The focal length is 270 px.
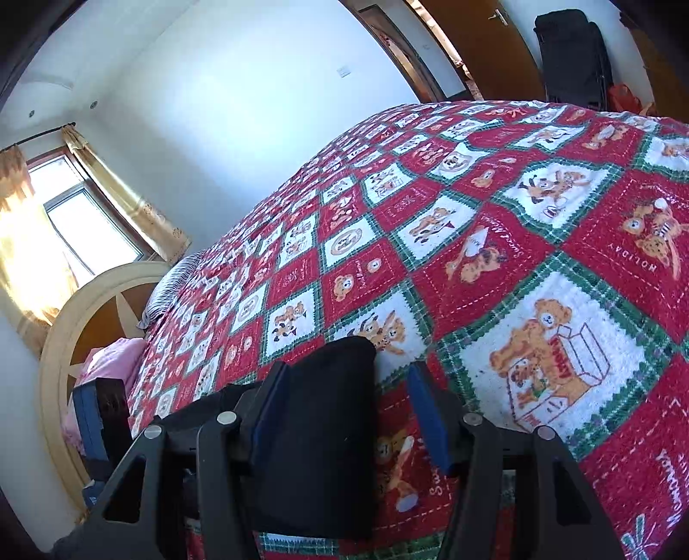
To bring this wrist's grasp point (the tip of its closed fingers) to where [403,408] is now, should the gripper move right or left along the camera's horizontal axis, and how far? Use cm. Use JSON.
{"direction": "right", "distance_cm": 3.1}

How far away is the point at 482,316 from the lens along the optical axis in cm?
13.2

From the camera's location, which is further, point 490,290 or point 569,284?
point 490,290

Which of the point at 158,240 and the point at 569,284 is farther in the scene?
the point at 158,240

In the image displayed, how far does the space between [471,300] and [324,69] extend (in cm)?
244.1

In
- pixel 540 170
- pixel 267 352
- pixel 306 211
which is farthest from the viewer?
pixel 306 211

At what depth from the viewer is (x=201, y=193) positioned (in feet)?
7.01

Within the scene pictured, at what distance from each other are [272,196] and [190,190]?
58.56 inches

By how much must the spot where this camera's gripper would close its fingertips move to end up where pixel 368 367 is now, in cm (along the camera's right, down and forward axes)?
(1.3, 1.1, 4.4)

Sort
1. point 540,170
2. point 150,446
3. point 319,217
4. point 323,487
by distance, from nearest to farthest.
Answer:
point 150,446
point 323,487
point 540,170
point 319,217

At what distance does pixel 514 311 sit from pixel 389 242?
0.19 metres

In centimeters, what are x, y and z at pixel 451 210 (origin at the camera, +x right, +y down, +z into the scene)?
(10.5, -8.6, 24.1)

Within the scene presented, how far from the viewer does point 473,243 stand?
0.17 m

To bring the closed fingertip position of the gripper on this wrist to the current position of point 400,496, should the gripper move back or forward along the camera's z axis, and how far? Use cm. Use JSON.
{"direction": "back", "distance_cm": 3.2}

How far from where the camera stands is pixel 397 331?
0.19m

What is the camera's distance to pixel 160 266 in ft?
5.37

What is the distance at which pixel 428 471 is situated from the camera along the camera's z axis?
0.321 ft

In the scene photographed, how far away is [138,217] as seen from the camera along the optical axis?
1.55m

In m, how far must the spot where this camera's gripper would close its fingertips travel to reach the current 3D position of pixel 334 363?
0.05

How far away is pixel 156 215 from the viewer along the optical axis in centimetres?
162.4

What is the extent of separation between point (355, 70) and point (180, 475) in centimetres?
254.7

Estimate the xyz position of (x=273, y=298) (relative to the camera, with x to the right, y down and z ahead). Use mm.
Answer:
(-106, 3, 372)

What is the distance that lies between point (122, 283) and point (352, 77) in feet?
7.78

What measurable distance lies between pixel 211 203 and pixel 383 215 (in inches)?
96.05

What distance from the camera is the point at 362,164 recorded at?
0.58 m

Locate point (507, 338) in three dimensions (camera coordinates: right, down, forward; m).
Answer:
(0.079, 0.021, 0.112)

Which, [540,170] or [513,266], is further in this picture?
[540,170]
